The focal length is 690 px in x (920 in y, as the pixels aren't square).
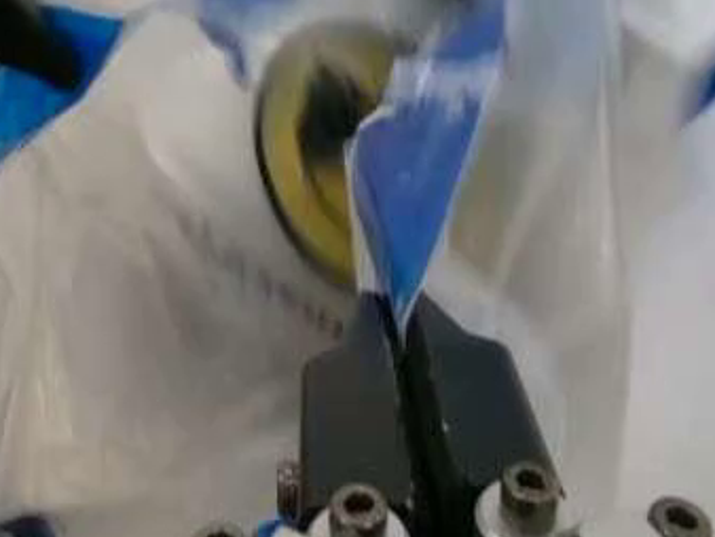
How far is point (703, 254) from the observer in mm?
323

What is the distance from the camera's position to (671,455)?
0.334 metres

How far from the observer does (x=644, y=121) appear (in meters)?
0.324

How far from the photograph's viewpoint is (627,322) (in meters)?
0.333

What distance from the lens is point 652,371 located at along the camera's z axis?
0.335 metres

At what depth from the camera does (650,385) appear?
1.102 ft

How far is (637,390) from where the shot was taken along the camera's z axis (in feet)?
1.108

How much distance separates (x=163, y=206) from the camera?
1.311ft

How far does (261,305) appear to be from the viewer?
381 mm
